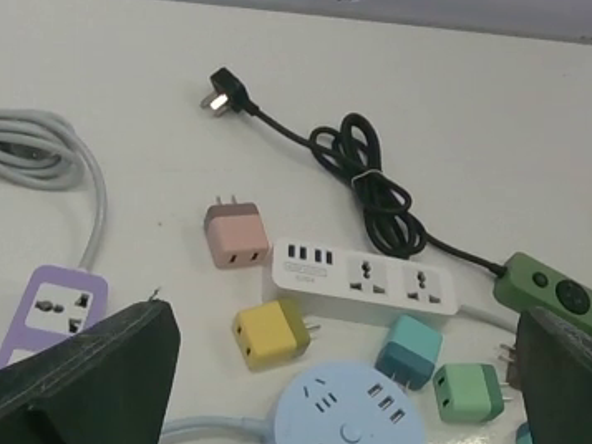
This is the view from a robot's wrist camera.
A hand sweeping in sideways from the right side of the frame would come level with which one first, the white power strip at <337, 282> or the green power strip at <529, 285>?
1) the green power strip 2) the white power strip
1) the green power strip
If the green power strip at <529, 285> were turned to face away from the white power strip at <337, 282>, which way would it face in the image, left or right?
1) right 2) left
1) right
